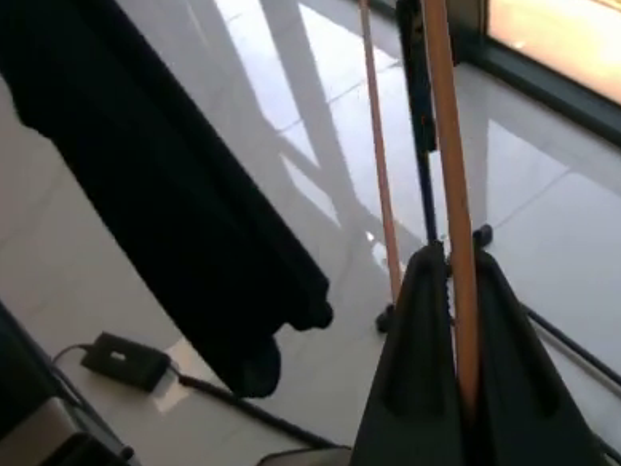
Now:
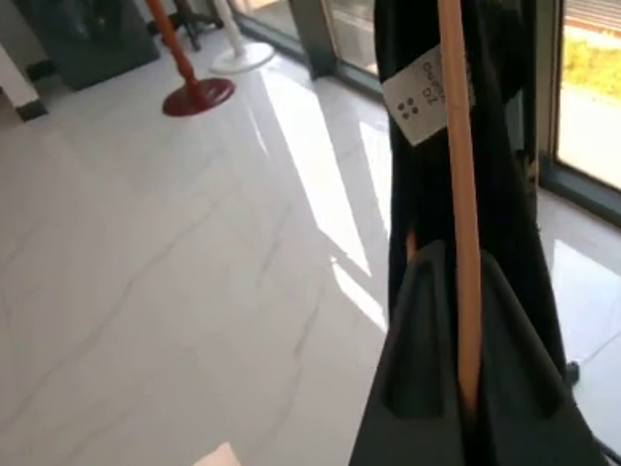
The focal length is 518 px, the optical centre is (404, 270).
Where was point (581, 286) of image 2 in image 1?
[503, 160]
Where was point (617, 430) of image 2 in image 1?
[522, 284]
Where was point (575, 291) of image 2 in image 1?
[497, 165]
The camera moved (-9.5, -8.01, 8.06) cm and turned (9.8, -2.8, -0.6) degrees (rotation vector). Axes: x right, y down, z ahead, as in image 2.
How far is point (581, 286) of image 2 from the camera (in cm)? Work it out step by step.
Match in image 1: (503, 160)
Lens distortion: small
With the camera's turn undone = (503, 160) rotated by (-9.8, 2.8, 0.6) degrees = (528, 251)
Shift in x = 528 - 581 = -53 px
Pixels from centre = 528 - 404 = 124 px
Depth = (focal length * move right - pixels from centre * move ahead) / shift = (518 * (-9.5) - 124 * 8.06) / (-53) = (-4921 - 999.44) / (-53) = -5920.44 / (-53) = 111.7 cm
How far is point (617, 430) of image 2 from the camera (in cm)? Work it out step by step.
Match in image 1: (522, 284)
Lens distortion: small
With the camera's turn undone = (522, 284) rotated by (-9.8, 2.8, 0.6) degrees = (551, 376)
Shift in x = 551 - 617 = -66 px
Pixels from centre = 551 - 404 = 147 px
Depth = (focal length * move right - pixels from centre * move ahead) / shift = (518 * (-9.5) - 147 * 8.06) / (-66) = (-4921 - 1184.82) / (-66) = -6105.82 / (-66) = 92.5 cm
